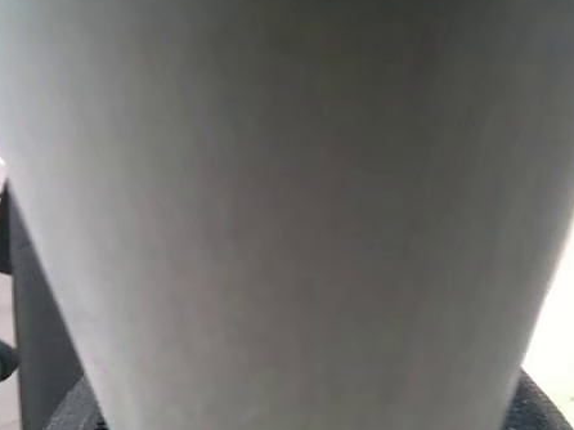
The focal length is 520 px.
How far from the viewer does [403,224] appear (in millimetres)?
43

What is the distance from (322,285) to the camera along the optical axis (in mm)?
45

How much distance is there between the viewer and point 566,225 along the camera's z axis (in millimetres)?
53

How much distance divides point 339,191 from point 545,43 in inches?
0.71

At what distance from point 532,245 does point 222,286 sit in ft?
0.09

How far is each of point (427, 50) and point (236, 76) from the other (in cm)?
1.4

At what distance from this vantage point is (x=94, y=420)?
63 mm

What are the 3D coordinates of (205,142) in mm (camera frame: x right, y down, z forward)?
(-6, -6, 40)

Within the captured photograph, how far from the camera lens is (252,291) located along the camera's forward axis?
1.79 inches

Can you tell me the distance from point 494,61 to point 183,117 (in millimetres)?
23

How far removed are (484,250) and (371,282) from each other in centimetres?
1.0

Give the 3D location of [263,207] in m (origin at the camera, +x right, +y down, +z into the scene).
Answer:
(-0.002, -0.001, 0.042)

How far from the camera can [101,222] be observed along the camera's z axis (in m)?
0.04

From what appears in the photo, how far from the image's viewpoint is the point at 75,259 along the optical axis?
4.8 centimetres

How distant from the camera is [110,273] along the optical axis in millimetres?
47

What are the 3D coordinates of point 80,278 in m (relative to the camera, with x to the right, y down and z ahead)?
(-0.020, 0.006, 0.049)

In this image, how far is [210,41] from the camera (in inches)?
1.47
